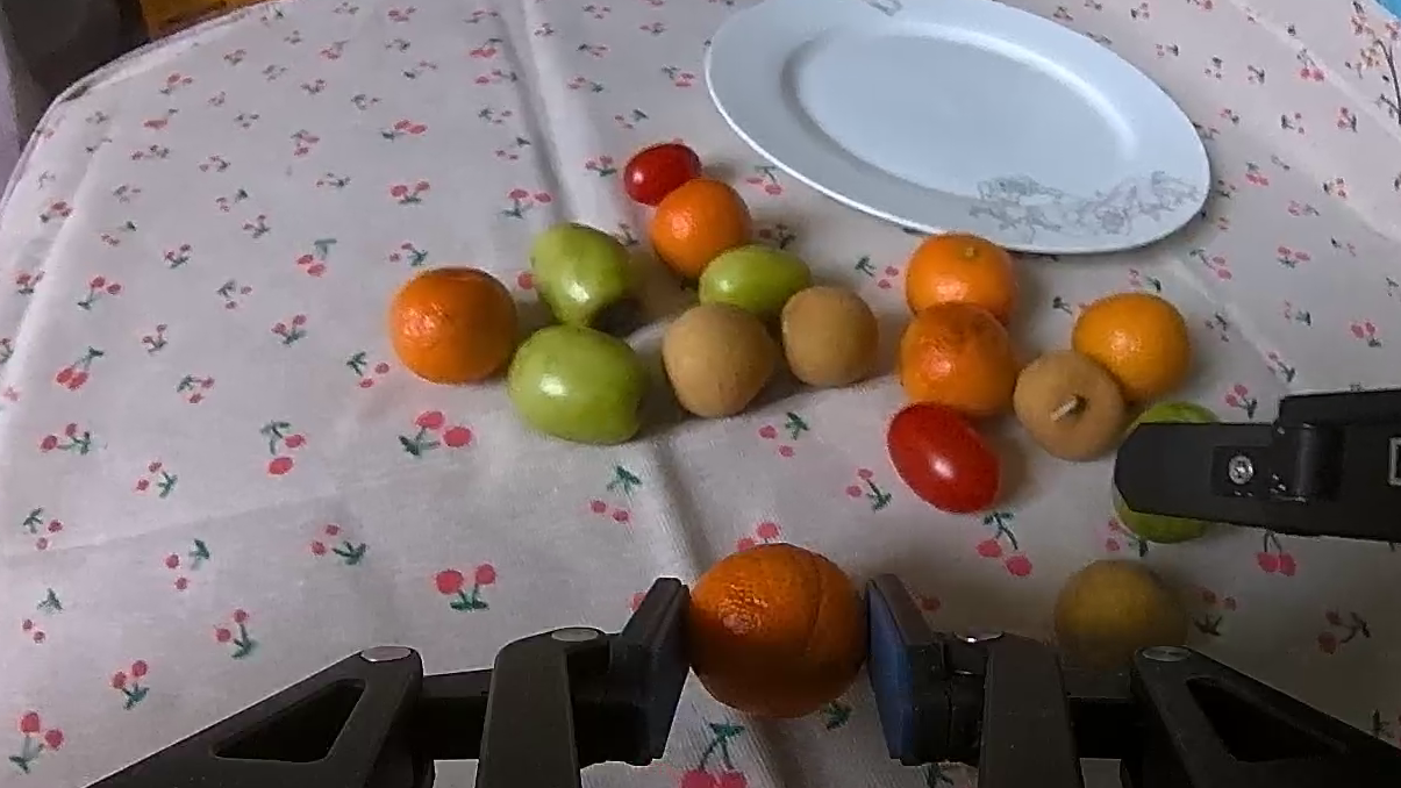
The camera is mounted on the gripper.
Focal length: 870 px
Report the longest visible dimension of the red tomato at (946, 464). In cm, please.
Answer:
3.0 cm
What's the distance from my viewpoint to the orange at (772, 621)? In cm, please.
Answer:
12.9 cm
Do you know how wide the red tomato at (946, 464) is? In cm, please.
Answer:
2.1 cm
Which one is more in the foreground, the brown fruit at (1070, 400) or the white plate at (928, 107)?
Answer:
The brown fruit
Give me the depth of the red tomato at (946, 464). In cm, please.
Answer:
19.5 cm
